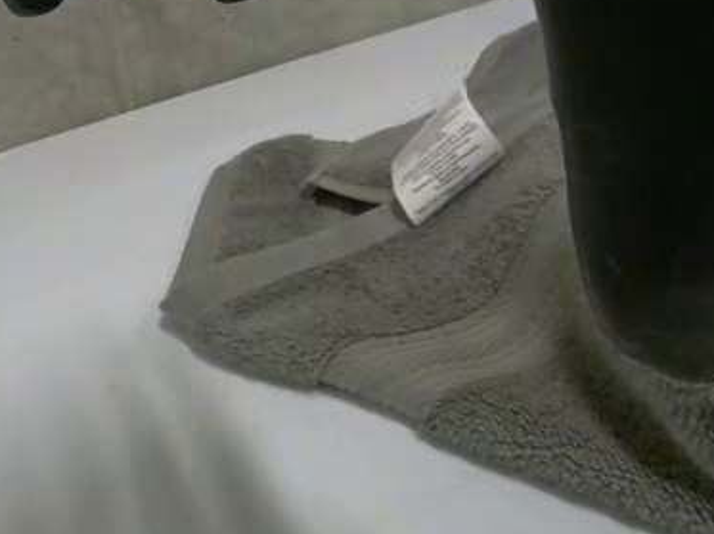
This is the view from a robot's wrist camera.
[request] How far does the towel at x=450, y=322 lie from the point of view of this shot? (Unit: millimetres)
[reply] Roughly 270 millimetres.
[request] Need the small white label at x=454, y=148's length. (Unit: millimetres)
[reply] Maybe 45 millimetres.
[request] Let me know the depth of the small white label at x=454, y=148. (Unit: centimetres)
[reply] Estimated at 30.0 centimetres.
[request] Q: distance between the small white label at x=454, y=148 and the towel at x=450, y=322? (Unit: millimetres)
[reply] Estimated: 73 millimetres.
